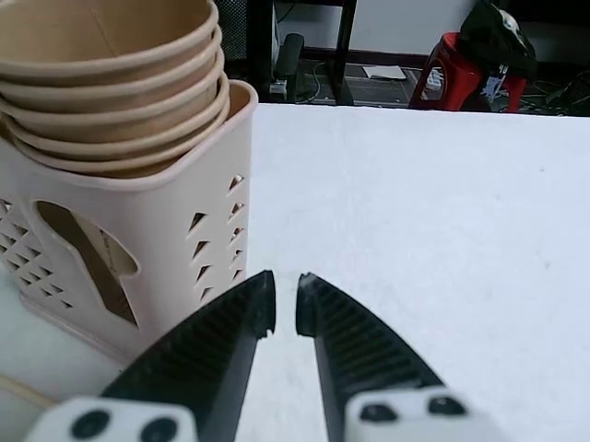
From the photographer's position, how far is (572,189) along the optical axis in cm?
37.8

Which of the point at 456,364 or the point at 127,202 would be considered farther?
the point at 456,364

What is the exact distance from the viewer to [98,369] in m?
0.245

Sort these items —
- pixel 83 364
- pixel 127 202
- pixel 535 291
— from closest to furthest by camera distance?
pixel 127 202 → pixel 83 364 → pixel 535 291

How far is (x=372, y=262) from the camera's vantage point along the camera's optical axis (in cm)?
30.9

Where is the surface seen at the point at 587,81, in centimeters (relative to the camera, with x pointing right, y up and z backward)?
(111.4, 50.1, -156.4)

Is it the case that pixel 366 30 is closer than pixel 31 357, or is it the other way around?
pixel 31 357

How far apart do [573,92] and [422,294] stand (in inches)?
66.98

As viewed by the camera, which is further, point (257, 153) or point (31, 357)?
point (257, 153)

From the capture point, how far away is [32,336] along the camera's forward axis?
0.844 ft

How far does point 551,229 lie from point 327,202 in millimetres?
183

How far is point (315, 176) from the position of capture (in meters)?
0.371

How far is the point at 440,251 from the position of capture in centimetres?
32.0

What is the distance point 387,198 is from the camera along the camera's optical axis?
0.357 metres

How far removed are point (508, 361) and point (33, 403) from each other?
11.02 inches

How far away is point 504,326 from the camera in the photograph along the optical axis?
280mm

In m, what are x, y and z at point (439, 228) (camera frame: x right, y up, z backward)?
(0.120, -0.011, -0.337)

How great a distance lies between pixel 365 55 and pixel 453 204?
1617mm

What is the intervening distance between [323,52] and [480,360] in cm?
167.1

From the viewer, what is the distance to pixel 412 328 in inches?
10.80

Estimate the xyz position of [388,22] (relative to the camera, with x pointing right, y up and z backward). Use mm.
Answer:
(402, 786, -1715)

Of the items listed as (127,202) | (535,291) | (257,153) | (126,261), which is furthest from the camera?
(257,153)

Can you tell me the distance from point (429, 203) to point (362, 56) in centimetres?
162.0
